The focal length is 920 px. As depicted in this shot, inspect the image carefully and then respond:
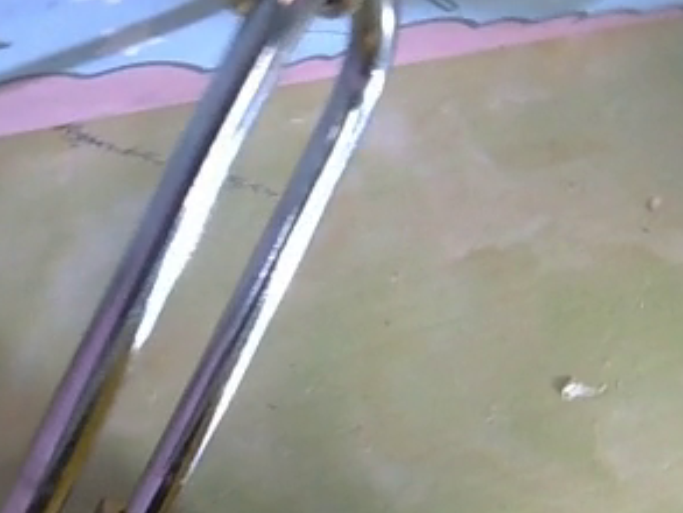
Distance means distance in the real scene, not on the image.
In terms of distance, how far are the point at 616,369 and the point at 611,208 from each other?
0.020 metres

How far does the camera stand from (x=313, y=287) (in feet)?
0.354

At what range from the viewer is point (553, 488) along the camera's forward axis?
4.37 inches

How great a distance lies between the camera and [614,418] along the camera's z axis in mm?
115

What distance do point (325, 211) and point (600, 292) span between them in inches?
1.41

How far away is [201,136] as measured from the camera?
7.2cm

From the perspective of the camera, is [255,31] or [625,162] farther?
[625,162]

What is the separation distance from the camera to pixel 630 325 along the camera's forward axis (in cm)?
11.9

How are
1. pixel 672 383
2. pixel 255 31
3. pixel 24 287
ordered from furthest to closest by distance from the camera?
1. pixel 672 383
2. pixel 24 287
3. pixel 255 31

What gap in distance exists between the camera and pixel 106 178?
4.07 inches

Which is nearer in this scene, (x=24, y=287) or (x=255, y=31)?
(x=255, y=31)

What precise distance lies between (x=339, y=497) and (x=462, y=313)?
27 mm

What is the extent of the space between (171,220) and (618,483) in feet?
0.226

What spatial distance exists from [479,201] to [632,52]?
0.031 metres

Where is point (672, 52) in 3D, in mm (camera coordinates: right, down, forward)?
(43, -27, 129)

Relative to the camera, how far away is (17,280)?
0.322 feet

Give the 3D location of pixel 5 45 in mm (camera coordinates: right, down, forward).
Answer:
(-31, -20, 82)

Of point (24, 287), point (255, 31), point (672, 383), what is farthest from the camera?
point (672, 383)

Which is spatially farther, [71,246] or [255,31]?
[71,246]

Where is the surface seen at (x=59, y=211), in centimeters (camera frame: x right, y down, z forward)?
(-3.2, -0.5, 10.1)

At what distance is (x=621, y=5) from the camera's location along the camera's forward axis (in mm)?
121

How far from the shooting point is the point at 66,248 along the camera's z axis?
0.100 meters
